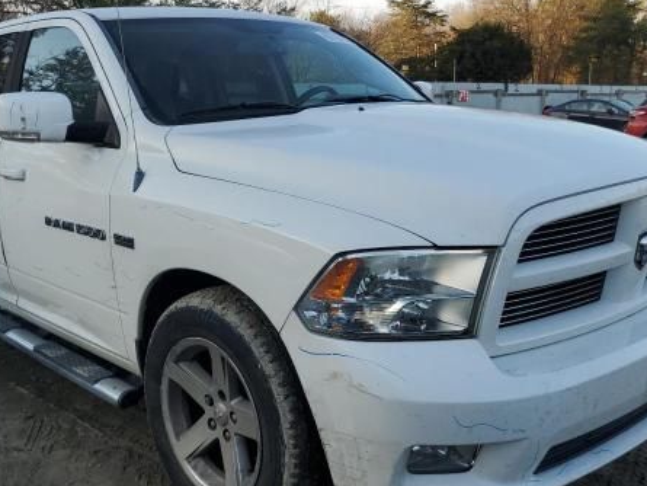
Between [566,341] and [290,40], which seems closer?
[566,341]

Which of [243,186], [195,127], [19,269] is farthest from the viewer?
[19,269]

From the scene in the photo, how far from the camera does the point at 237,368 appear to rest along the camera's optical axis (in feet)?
7.36

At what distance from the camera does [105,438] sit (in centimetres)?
328

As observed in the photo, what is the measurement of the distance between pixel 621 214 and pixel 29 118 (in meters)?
2.11

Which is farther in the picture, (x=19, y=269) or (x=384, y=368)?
(x=19, y=269)

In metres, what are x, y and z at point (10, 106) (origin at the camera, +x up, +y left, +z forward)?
(0.52, 1.19, 2.73)

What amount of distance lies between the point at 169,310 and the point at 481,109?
1.76 metres

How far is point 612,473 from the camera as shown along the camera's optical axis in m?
2.97

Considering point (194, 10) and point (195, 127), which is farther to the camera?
point (194, 10)

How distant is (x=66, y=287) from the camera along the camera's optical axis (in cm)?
309

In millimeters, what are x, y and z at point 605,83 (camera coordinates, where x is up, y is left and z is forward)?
(11482, -20339, 54019)

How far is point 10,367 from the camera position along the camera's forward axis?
417cm

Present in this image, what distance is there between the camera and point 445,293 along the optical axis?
196 centimetres

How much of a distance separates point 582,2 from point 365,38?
22.5 metres

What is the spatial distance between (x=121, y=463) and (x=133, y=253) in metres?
1.01

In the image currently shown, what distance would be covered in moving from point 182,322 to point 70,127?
3.15 feet

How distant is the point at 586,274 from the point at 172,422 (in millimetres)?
1521

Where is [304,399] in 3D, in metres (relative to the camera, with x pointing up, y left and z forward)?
(-0.46, 0.06, 2.11)

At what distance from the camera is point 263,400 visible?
2152 millimetres

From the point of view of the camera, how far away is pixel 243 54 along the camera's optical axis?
10.9 ft

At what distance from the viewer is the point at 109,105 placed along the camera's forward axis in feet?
9.47

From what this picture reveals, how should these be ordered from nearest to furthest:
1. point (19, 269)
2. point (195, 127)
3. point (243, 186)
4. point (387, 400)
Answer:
point (387, 400) < point (243, 186) < point (195, 127) < point (19, 269)
